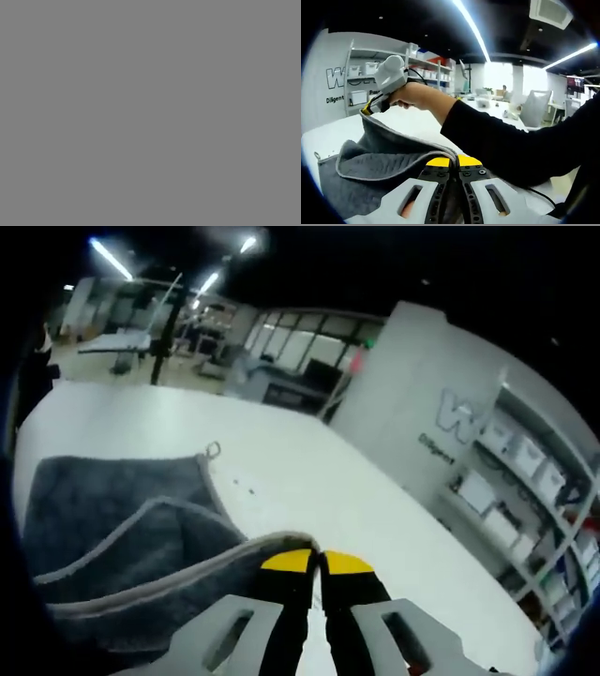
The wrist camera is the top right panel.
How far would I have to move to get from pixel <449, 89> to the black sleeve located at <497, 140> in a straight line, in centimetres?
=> 455.1cm
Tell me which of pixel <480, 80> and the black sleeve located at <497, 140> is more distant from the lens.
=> pixel <480, 80>
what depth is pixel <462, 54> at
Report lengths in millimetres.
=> 4386mm
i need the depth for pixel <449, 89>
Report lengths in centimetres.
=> 456.5cm
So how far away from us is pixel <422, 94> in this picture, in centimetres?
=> 19.5cm
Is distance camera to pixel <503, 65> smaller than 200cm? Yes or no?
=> no
